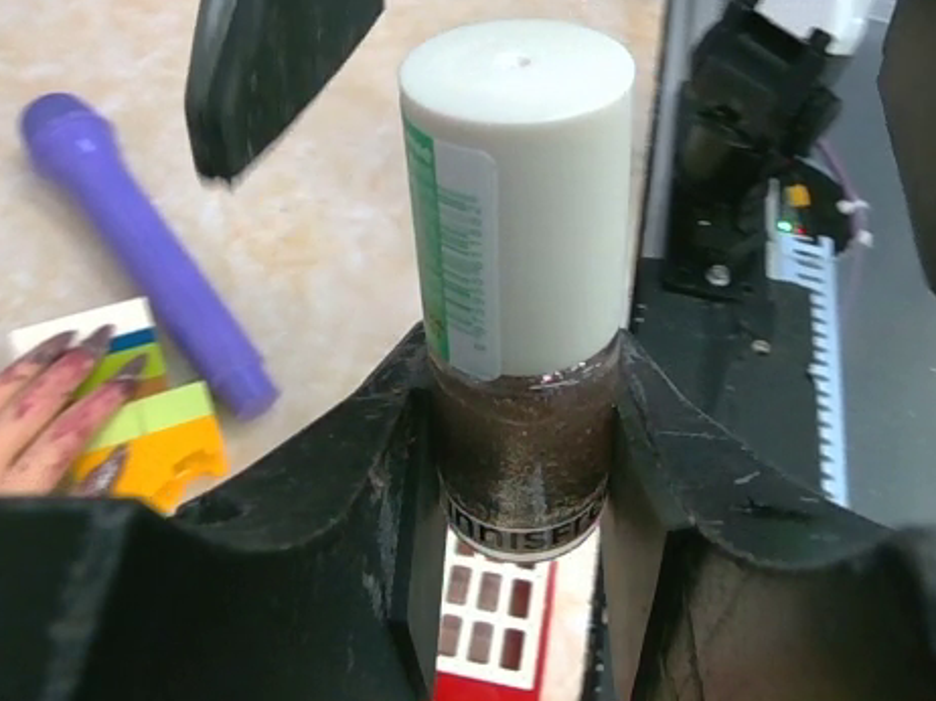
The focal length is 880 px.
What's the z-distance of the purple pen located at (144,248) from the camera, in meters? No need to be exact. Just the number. 0.47
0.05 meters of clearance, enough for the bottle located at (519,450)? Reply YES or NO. YES.
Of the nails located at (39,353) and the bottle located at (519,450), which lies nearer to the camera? bottle
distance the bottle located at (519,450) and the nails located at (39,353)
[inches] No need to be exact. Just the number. 15
